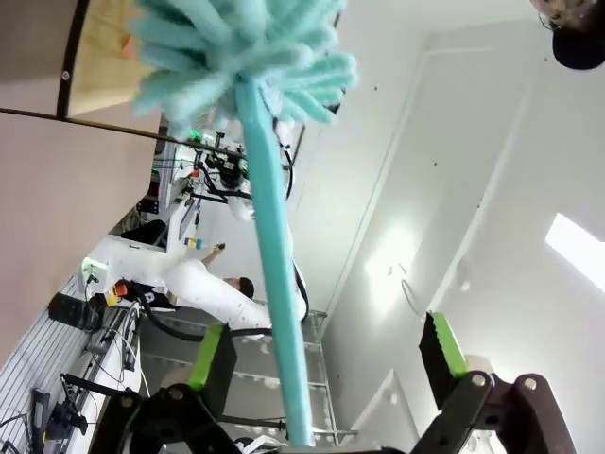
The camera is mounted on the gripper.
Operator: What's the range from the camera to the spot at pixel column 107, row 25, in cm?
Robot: 23.1 cm
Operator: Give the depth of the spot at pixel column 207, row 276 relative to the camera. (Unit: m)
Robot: 0.974 m
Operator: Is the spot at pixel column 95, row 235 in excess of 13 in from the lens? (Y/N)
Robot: Y
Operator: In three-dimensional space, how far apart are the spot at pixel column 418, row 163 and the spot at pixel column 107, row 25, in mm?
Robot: 3153 mm
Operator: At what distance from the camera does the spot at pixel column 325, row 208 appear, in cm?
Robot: 398.5 cm
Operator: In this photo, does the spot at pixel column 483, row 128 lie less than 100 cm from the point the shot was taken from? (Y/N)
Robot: N
